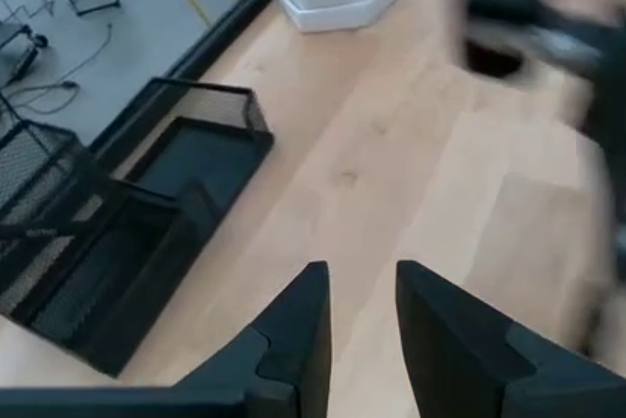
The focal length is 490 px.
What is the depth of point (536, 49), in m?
0.190
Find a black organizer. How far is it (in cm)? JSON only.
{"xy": [65, 244], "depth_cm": 32.4}
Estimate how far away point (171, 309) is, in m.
0.316
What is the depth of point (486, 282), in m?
0.276
